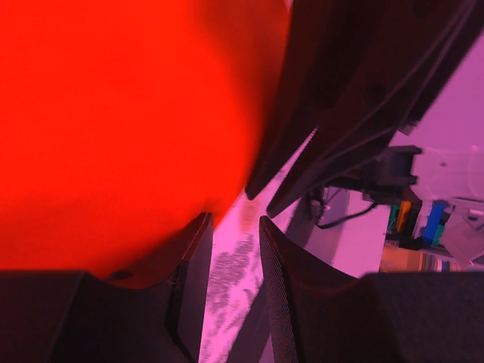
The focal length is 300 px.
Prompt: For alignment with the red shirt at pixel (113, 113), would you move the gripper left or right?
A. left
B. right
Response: A. left

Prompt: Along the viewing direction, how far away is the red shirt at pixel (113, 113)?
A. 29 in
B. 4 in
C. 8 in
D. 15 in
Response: B. 4 in

